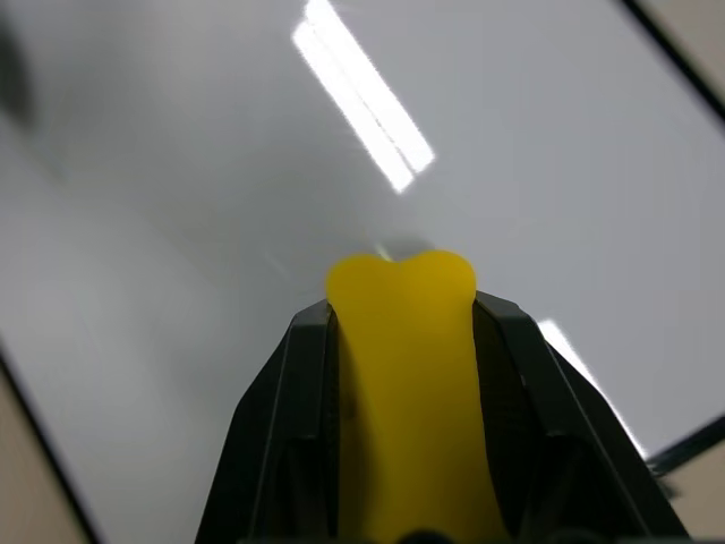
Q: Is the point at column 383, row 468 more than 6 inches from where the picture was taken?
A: No
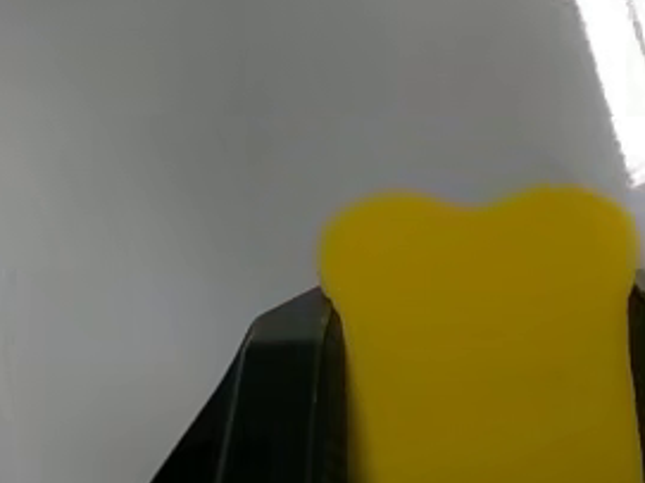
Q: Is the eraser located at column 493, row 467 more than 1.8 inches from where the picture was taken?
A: Yes
